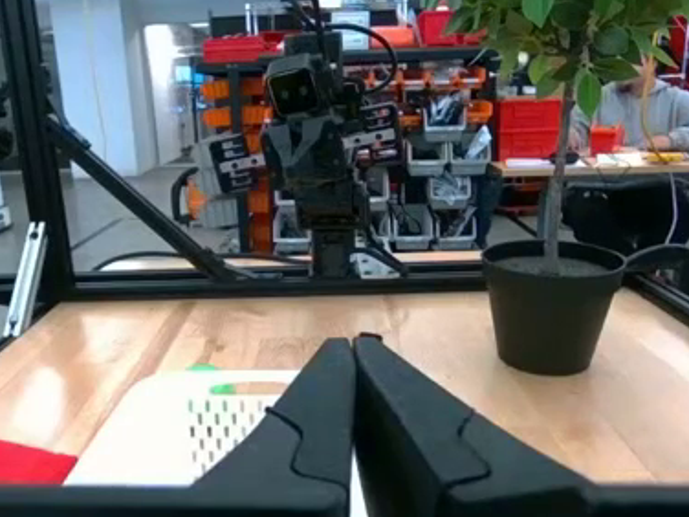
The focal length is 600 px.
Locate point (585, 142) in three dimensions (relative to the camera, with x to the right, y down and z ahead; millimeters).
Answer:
(906, -443, 2330)

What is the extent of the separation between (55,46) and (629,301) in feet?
16.019

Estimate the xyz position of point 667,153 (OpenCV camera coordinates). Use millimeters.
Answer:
(1185, -390, 2287)

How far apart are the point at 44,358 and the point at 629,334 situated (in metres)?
0.587

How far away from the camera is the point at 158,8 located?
4.521 m

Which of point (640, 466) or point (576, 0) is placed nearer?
point (640, 466)

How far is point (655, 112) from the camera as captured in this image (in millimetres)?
2436

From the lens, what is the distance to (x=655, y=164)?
2132 millimetres

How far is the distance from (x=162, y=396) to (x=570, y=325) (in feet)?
1.117

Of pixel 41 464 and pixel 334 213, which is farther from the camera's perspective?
pixel 334 213

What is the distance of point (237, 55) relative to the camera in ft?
8.046

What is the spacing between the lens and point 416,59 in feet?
6.992

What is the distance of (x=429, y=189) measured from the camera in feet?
7.254

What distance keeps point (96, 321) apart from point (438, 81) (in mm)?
1746

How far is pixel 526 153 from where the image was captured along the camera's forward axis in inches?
87.63

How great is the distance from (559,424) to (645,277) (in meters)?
0.348

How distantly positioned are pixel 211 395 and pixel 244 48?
232.6 cm

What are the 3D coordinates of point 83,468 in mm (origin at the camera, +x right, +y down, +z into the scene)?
(-134, 107, 291)

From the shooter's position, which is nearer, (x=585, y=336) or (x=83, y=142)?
(x=585, y=336)

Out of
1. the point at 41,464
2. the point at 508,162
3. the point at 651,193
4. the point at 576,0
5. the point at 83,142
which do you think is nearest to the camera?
the point at 41,464

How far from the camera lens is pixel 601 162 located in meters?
2.169

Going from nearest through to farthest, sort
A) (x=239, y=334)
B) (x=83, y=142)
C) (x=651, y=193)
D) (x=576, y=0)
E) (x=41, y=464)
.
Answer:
(x=41, y=464)
(x=576, y=0)
(x=239, y=334)
(x=83, y=142)
(x=651, y=193)

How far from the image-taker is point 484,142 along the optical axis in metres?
2.146
